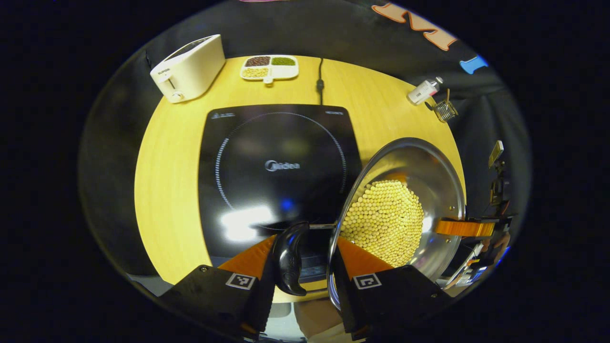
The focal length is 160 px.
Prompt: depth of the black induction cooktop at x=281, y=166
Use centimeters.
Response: Its depth is about 22.2 cm.

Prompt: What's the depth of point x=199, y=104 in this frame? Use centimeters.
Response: Looks like 25.8 cm.

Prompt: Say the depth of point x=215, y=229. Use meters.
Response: Somewhere near 0.180 m.

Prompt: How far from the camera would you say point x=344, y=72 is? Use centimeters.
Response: About 37.1 cm from the camera.

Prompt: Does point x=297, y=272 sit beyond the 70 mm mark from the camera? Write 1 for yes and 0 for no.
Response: 1

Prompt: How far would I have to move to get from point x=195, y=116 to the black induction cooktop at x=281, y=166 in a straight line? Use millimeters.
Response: Estimated: 250 mm.

